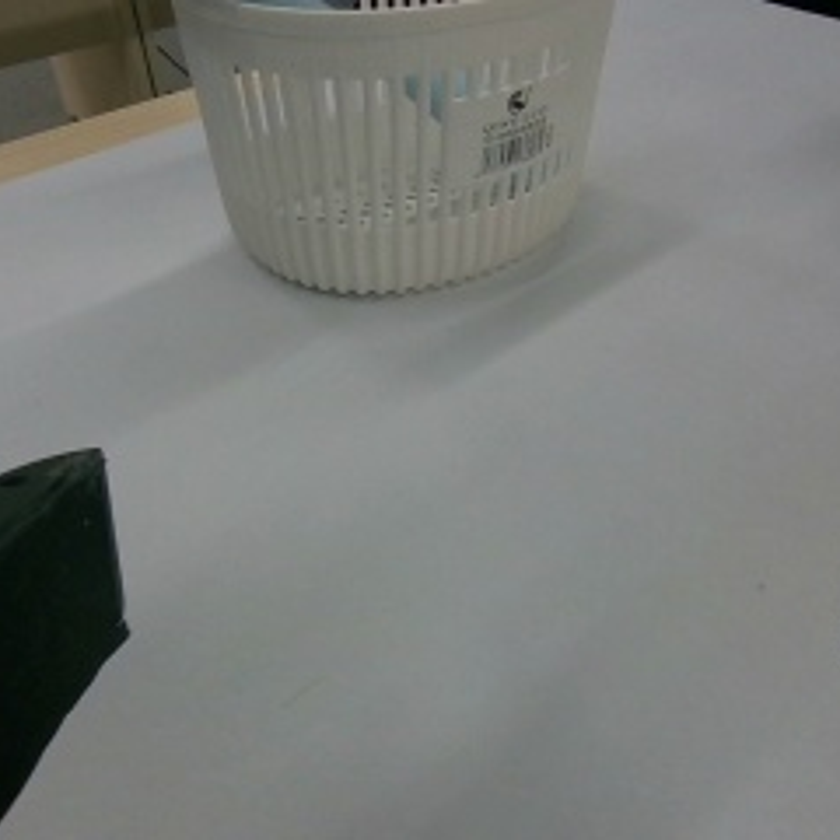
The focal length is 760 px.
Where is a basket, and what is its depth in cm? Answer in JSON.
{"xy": [390, 141], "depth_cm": 24.3}
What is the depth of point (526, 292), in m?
0.296
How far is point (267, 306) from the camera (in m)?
0.287
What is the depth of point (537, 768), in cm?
16.5
